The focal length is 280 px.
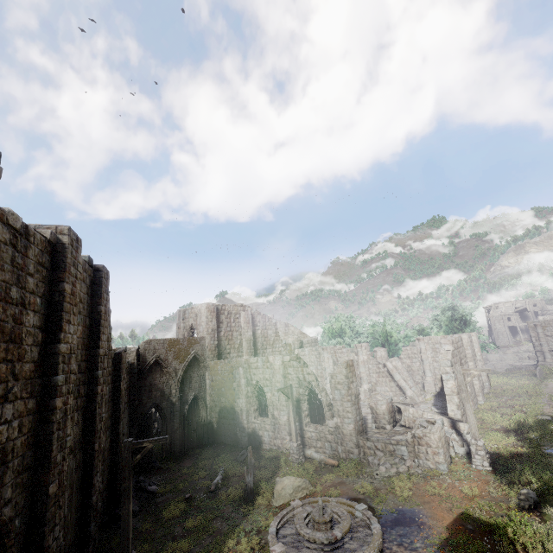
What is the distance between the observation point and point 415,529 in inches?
402

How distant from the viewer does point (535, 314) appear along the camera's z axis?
227 feet

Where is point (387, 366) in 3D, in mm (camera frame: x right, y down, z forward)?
(11921, 9695, 29688)

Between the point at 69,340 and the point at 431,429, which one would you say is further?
the point at 431,429

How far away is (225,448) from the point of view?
23.9 m

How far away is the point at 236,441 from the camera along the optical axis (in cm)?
2420

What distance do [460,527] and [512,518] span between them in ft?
6.82

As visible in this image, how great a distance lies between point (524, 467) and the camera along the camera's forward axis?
12.9m

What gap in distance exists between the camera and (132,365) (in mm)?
21609

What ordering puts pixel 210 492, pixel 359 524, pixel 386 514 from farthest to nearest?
pixel 210 492 → pixel 386 514 → pixel 359 524

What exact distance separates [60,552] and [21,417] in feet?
15.6

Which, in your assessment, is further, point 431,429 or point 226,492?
point 226,492

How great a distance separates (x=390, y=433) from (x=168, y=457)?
1745cm

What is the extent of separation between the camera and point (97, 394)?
12.3 metres

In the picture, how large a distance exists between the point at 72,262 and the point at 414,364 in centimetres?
3479

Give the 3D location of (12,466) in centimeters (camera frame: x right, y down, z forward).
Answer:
(-665, 478, 696)

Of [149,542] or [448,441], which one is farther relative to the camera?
[448,441]

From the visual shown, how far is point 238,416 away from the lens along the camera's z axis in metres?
23.9

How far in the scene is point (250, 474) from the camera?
14422mm

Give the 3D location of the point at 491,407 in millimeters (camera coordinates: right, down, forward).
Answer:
(17752, 10822, 22859)

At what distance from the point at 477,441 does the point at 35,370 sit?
1903 cm

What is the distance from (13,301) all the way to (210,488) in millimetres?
14877

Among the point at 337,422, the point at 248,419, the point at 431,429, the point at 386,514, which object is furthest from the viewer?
the point at 248,419
